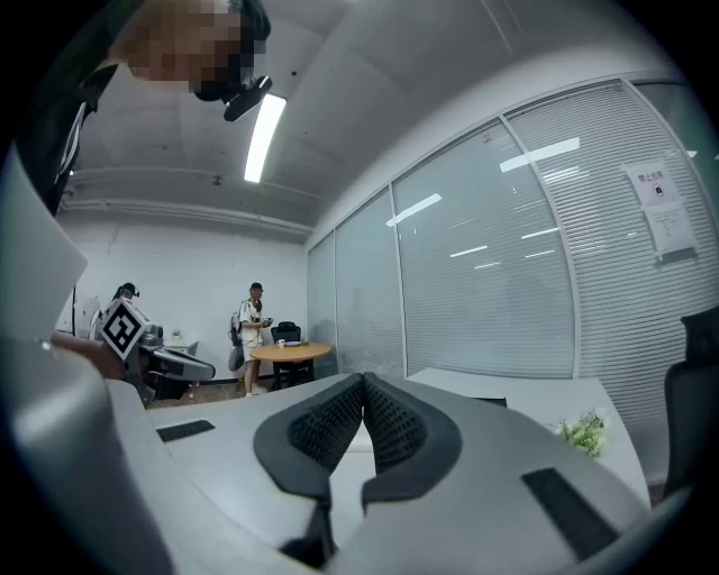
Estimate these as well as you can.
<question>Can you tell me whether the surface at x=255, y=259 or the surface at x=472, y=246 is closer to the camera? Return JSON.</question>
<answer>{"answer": "surface at x=472, y=246"}</answer>
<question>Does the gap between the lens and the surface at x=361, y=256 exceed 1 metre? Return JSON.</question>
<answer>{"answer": true}</answer>
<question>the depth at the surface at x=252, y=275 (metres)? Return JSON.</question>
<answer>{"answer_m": 2.84}</answer>
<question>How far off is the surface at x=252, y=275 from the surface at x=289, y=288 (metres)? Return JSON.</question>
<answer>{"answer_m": 0.74}</answer>
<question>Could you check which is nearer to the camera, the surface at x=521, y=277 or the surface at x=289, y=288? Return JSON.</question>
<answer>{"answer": "surface at x=521, y=277"}</answer>
